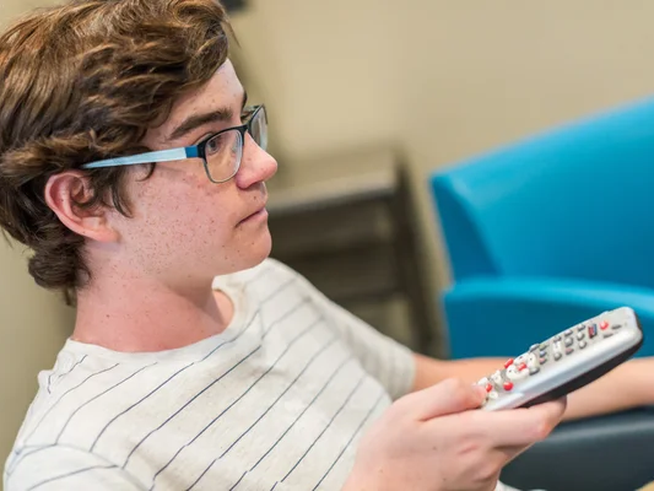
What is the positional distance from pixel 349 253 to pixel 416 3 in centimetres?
75

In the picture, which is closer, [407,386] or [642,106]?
[407,386]

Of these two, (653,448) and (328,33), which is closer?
(653,448)

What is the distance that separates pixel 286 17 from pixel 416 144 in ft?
1.67

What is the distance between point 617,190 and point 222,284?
0.80 m

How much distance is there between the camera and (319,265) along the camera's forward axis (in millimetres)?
2370

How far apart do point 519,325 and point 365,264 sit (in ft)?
3.54

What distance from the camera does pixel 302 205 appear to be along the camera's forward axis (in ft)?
6.60

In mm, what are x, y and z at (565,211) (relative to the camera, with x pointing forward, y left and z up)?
(1376, -423, 60)

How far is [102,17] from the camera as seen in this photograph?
79 centimetres

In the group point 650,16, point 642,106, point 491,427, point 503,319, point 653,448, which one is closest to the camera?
point 491,427

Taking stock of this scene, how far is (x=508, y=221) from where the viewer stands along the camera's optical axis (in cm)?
131

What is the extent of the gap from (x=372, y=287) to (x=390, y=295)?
0.06 metres

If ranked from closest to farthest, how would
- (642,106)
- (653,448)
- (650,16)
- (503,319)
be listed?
1. (653,448)
2. (503,319)
3. (642,106)
4. (650,16)

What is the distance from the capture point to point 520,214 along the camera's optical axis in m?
1.33

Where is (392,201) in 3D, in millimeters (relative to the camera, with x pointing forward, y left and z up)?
(2055, -172, 115)

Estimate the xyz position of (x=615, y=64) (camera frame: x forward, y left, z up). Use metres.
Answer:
(2.04, -0.76, 0.48)

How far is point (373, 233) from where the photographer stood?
2.31 m

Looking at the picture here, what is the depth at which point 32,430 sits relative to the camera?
0.75 meters

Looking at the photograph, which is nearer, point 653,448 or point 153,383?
point 153,383

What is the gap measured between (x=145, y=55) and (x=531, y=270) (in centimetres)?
80

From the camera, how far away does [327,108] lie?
2.24 metres

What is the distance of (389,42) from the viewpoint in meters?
2.14
